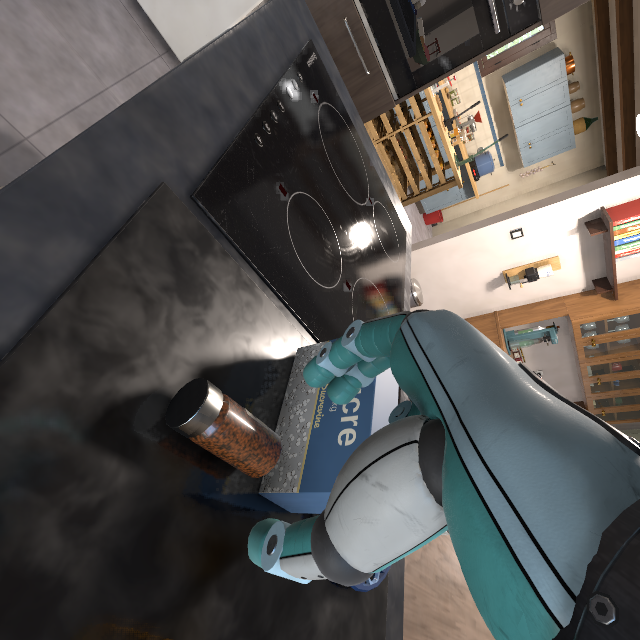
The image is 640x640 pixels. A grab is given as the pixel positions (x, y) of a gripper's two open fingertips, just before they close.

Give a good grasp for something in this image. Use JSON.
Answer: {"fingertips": [[211, 488], [226, 386]]}

